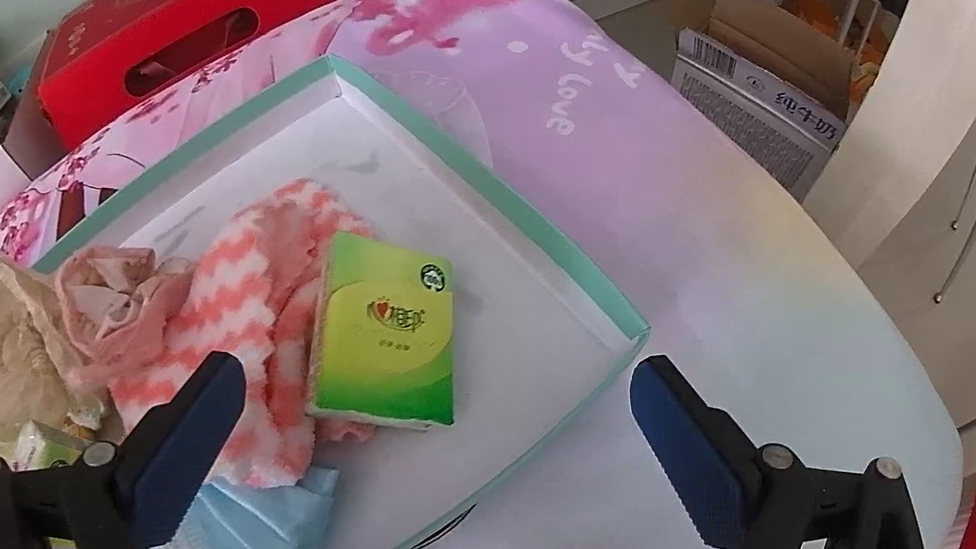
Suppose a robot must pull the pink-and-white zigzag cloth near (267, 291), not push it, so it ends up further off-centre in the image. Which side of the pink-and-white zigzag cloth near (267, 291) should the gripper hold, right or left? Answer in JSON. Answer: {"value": "left"}
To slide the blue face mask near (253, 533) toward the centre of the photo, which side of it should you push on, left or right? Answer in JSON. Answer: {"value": "left"}
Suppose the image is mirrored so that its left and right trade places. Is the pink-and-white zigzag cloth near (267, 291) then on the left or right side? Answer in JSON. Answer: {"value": "right"}
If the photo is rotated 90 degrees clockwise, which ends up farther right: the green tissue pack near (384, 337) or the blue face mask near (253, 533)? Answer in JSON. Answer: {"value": "the green tissue pack"}
